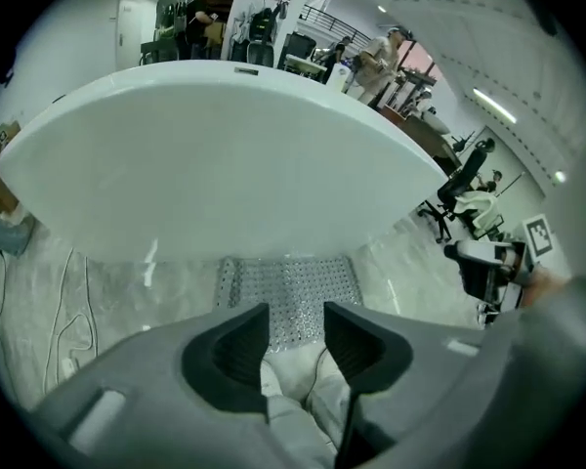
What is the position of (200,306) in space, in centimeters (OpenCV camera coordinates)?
(-33.4, 26.0, 45.8)

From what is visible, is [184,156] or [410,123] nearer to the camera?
[184,156]

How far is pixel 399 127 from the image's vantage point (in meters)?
1.09

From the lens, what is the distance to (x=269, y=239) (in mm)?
497

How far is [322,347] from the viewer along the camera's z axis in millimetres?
492

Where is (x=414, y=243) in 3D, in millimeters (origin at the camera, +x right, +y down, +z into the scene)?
(1045, 84, 1053)

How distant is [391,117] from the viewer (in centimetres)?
257.9

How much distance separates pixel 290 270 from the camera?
620mm

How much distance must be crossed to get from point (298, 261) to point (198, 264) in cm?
41.5

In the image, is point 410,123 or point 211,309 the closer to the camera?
point 211,309

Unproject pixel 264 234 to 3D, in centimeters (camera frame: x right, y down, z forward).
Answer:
(-9.1, -0.2, 46.0)

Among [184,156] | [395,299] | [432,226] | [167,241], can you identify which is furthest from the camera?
[432,226]

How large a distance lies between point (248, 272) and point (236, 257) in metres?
0.07

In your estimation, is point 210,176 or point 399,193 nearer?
point 210,176

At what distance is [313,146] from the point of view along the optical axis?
231mm

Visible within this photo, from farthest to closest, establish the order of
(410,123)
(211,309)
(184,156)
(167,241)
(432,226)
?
(432,226) → (410,123) → (211,309) → (167,241) → (184,156)

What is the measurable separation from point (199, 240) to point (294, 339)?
477 mm

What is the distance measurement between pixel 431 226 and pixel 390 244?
1075 mm

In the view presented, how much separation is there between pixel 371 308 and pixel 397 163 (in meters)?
0.68

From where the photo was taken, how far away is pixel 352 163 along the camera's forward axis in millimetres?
279

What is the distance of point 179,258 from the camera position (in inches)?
18.91

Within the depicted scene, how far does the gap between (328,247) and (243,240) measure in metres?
0.39

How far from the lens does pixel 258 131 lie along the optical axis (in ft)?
0.63
